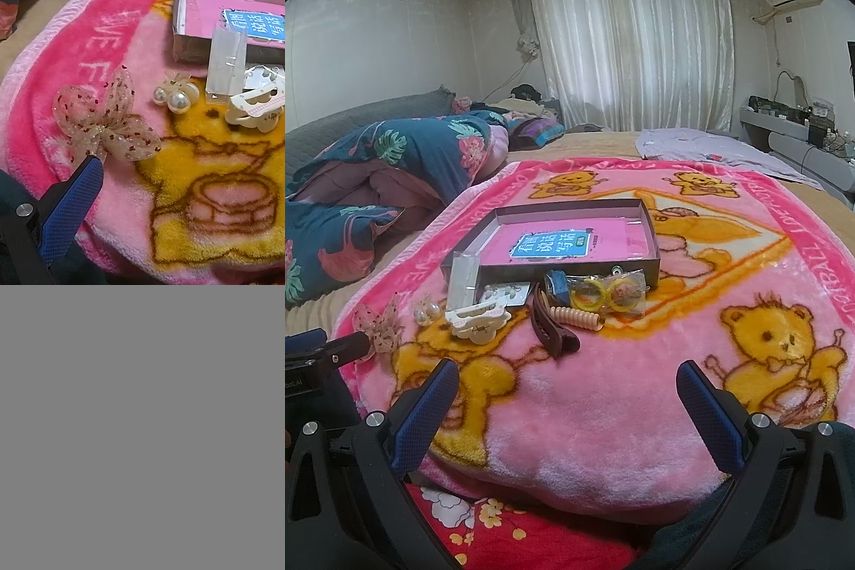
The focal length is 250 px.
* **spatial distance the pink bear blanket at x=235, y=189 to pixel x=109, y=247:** 4.9 inches.
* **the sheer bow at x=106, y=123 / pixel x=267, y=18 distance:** 12.9 inches.
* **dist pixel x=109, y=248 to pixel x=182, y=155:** 4.3 inches.
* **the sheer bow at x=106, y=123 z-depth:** 9.0 inches.
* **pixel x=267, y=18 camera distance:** 13.3 inches.
